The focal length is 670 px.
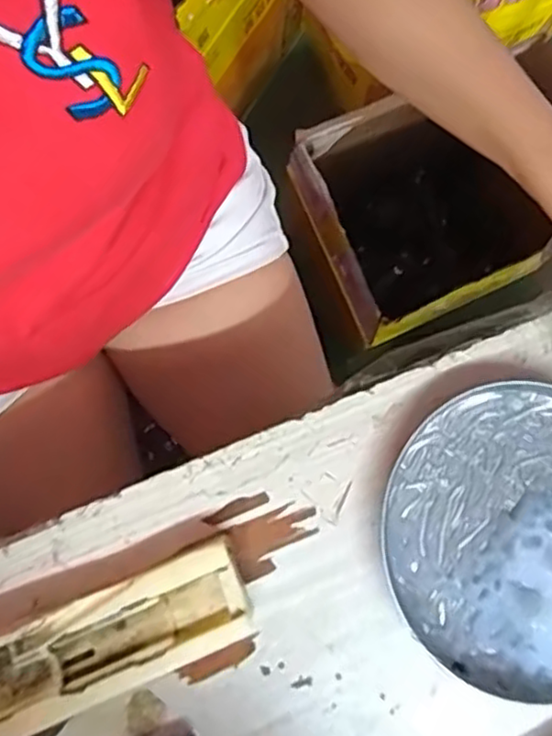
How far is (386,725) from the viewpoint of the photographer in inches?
14.33

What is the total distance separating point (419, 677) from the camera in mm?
365

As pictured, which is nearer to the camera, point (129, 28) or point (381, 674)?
point (129, 28)

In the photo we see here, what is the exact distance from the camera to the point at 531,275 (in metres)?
0.620

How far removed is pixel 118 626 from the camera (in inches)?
14.04

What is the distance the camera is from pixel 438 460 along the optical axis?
0.369 metres

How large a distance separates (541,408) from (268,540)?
161 millimetres

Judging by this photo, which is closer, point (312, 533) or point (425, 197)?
point (312, 533)

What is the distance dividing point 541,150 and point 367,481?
191 millimetres

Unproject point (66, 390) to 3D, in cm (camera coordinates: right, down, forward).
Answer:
(-16.3, 1.2, 55.4)

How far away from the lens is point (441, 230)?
985mm

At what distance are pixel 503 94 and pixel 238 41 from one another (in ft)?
2.114

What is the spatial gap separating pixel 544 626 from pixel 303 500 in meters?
0.129

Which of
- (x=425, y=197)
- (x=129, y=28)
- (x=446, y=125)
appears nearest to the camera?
(x=129, y=28)

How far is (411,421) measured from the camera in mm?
372

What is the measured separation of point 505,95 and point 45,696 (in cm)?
35.6

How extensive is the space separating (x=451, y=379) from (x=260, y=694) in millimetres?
181

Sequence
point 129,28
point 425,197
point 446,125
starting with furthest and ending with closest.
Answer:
point 425,197, point 446,125, point 129,28

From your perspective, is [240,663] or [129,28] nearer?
[129,28]

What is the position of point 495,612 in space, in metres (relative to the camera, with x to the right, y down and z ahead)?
(0.111, 0.118, 0.361)

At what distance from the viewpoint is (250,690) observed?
36.5 centimetres

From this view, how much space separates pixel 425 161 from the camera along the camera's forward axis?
3.258ft

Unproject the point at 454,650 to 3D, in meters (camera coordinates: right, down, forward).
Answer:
(0.089, 0.133, 0.359)
